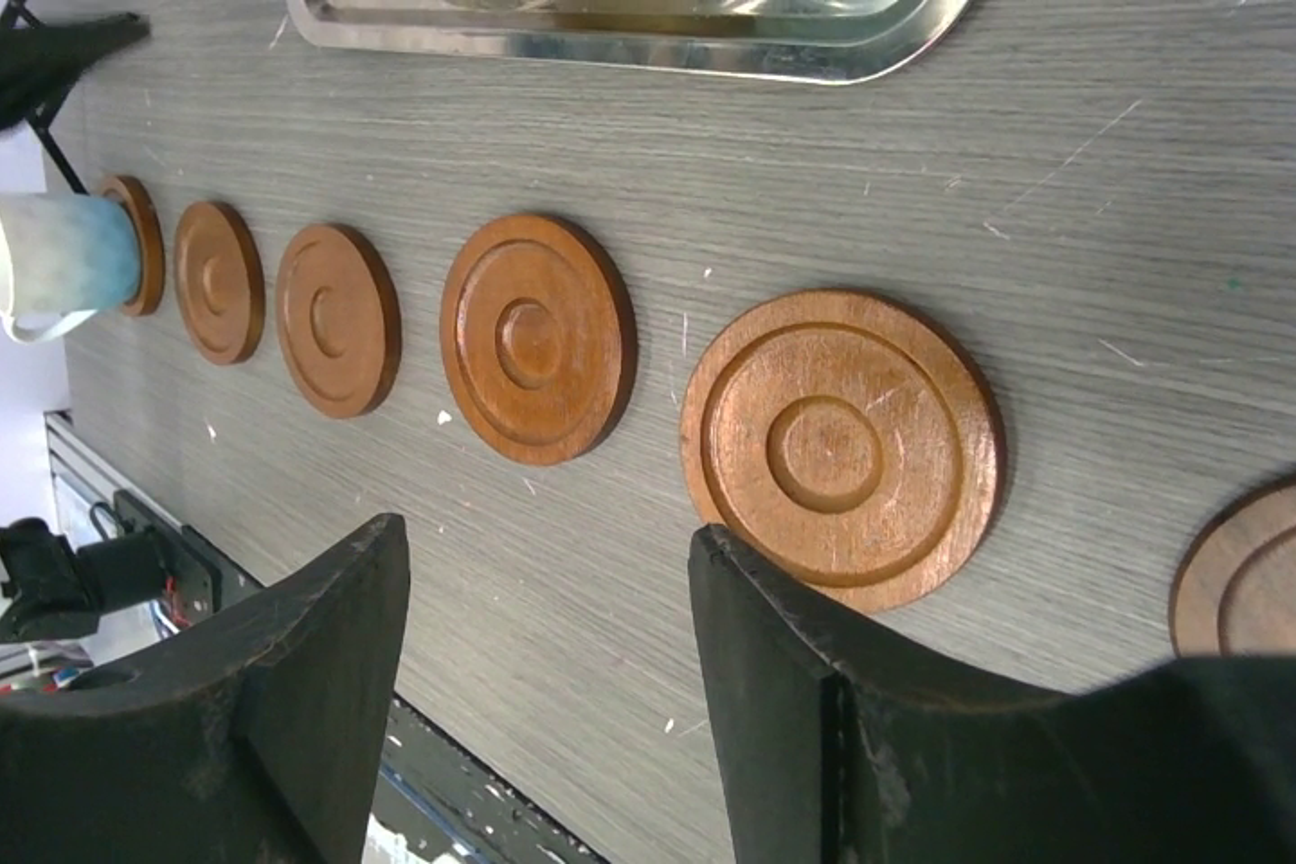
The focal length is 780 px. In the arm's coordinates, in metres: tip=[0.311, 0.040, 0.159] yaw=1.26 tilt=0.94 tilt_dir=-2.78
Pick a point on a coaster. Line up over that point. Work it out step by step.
Coaster: at (839, 422)
Where the gripper would land: (837, 431)
Error right in the picture ≈ 0.000 m
Error up in the picture ≈ 0.003 m
Picture right, in the arm's axes = (cos(yaw), sin(yaw)) = (cos(1.26), sin(1.26)) = (0.306, 0.952)
Picture up, in the arm's axes = (-sin(yaw), cos(yaw)) = (-0.952, 0.306)
Move = error right · picture right + error up · picture up = 0.000 · (0.306, 0.952) + 0.003 · (-0.952, 0.306) = (-0.003, 0.001) m
Goal = tip + move = (0.311, 0.040) + (-0.003, 0.001) = (0.308, 0.041) m
Length of the move = √((-0.003)² + 0.001²) = 0.003 m
Lined up to begin with (within 0.02 m)? 0.003 < 0.02, so yes
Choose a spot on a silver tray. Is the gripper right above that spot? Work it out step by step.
Silver tray: at (798, 40)
Where the gripper would land: (837, 431)
Error right in the picture ≈ -0.019 m
Error up in the picture ≈ 0.125 m
Picture right, in the arm's axes = (cos(yaw), sin(yaw)) = (cos(1.26), sin(1.26)) = (0.306, 0.952)
Picture up, in the arm's axes = (-sin(yaw), cos(yaw)) = (-0.952, 0.306)
Move = error right · picture right + error up · picture up = -0.019 · (0.306, 0.952) + 0.125 · (-0.952, 0.306) = (-0.125, 0.020) m
Goal = tip + move = (0.311, 0.040) + (-0.125, 0.020) = (0.186, 0.060) m
Length of the move = √((-0.125)² + 0.020²) = 0.127 m
Lined up (within 0.02 m)? 0.127 ≥ 0.02, so no
